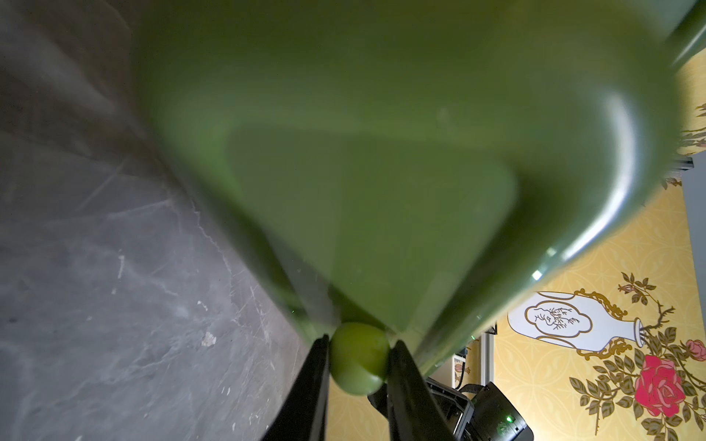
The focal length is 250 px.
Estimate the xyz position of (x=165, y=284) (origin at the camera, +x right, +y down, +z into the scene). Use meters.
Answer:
(-0.096, 0.033, 0.124)

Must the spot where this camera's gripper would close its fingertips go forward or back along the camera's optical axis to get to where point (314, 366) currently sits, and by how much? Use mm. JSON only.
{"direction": "back", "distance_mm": 18}

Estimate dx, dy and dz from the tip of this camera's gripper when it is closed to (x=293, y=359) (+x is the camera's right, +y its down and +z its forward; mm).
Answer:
(-87, 142, 250)

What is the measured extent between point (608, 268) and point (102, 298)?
3.201ft

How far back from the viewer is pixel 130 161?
0.102 metres

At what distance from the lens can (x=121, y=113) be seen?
0.097m

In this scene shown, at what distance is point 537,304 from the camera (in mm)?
661

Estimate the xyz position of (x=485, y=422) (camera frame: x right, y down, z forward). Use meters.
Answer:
(0.168, 0.254, 0.319)

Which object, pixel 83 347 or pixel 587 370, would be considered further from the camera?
pixel 587 370

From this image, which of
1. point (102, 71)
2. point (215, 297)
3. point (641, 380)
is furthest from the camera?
point (641, 380)

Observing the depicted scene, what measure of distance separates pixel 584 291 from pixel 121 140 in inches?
36.59

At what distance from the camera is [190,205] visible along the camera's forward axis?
0.136m

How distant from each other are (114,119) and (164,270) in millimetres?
67

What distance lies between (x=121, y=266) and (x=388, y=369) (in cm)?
11.4

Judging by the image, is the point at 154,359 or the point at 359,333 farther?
the point at 154,359

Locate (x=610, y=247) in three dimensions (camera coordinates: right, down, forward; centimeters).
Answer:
(70.3, 8.7, 67.7)

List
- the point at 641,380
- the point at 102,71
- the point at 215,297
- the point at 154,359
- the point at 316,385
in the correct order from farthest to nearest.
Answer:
the point at 641,380 → the point at 215,297 → the point at 154,359 → the point at 102,71 → the point at 316,385

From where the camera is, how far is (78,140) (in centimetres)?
8.4

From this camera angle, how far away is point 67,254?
0.084 m

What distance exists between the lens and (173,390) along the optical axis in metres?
0.135

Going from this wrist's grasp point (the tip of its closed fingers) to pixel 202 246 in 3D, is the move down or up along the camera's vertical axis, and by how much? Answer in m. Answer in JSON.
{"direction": "up", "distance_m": 0.032}

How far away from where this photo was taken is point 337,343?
9.0 centimetres

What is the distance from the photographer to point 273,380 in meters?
0.277

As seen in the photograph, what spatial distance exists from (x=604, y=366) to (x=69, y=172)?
0.973 meters

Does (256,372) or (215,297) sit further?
(256,372)

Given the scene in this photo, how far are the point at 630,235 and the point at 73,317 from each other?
1.046m

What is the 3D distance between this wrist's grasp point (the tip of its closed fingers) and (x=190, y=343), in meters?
0.111
